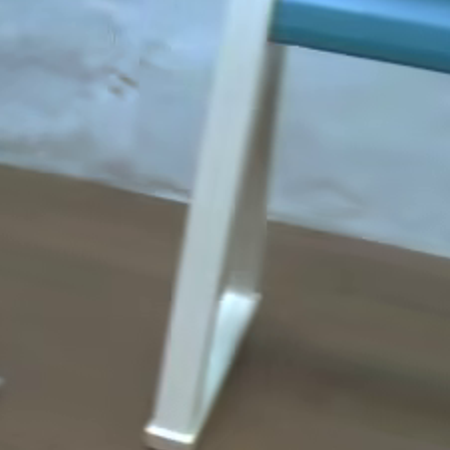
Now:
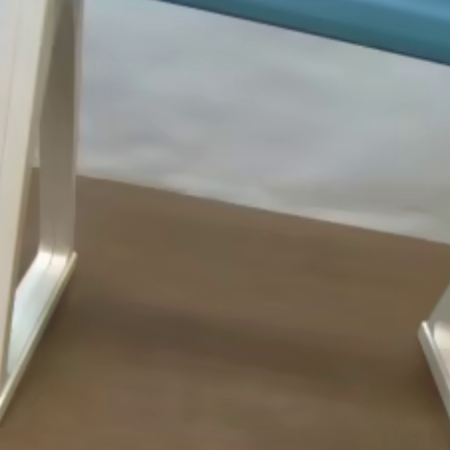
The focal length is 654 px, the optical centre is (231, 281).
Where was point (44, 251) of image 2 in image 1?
[231, 292]
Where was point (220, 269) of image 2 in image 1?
[399, 318]
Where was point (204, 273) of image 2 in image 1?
[382, 321]
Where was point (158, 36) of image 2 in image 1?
[343, 86]
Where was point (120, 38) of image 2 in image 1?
[306, 88]
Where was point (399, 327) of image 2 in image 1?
out of view
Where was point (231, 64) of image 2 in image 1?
[416, 111]
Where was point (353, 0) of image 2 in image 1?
out of view
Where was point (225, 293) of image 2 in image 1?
[406, 343]
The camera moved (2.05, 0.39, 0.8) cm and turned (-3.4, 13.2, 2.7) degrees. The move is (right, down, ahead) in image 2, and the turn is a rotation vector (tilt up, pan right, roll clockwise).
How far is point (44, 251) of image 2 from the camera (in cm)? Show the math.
Same point in image 1: (231, 292)
Lens distortion: small
Without the rotation = (231, 292) rotated by (3.4, -13.2, -2.7) degrees = (77, 256)
Shift in x = 77 - 44 = 33 px
Pixels from centre = 77 - 231 = -154 px
Depth = (focal length * move right - pixels from centre * move ahead) / shift = (654 * 2.05 - (-154) * 0.8) / 33 = (1340.7 - (-123.2)) / 33 = 1463.9 / 33 = 44.4 cm
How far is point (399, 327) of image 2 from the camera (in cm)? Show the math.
Same point in image 1: out of view, so can't triangulate
Depth ~ 49.5 cm
